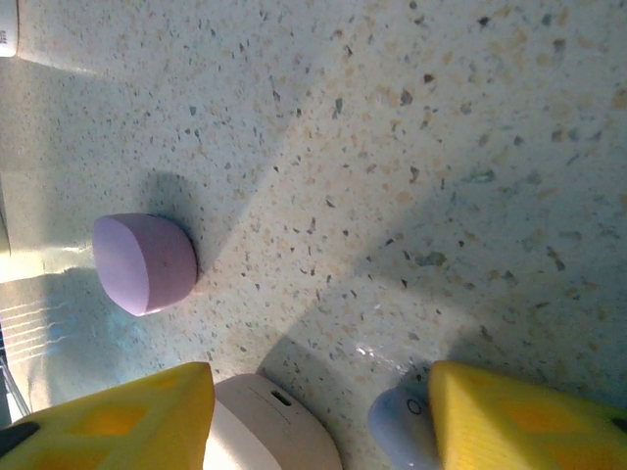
Question: Is the gap between the camera and the spot at (397, 75) smaller than 0.12 m? Answer yes or no.
Answer: yes

Question: How far away does the spot at (477, 155) sit from the point where this was shot?
Answer: 0.081 m

Question: Give me the depth of the spot at (266, 269).
Answer: 0.135 m

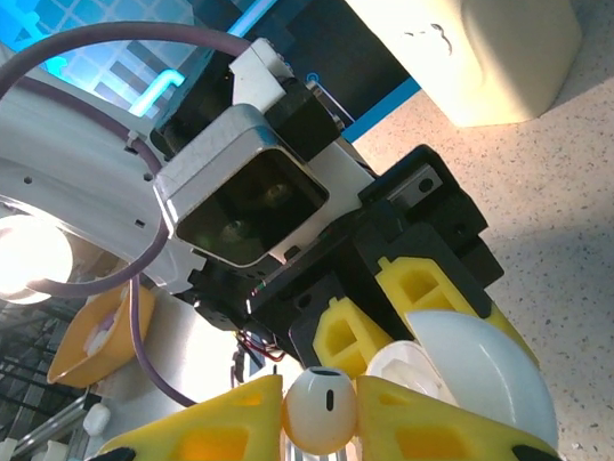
Question: Is the gap between the camera and the spot at (310, 91) smaller than 0.09 m? Answer yes or no.
Answer: no

Question: How far away does the spot at (542, 334) sit from the point where this was shot?
Answer: 0.311 m

Question: Give me the depth of the spot at (458, 64).
Answer: 0.404 m

